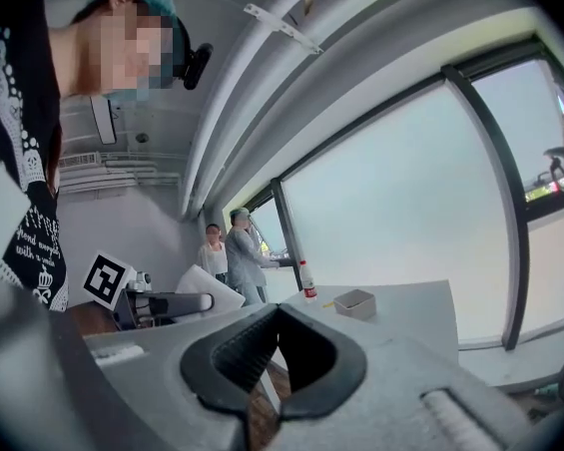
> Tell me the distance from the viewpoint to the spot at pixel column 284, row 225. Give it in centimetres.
About 149.8 cm
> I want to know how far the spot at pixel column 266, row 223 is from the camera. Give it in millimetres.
About 1992 mm
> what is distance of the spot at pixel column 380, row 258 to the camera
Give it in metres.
About 0.941 m
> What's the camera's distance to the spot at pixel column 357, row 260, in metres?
About 1.076 m
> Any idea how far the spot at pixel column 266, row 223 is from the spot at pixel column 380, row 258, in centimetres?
About 141.5 cm
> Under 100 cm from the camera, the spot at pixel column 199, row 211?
Nope
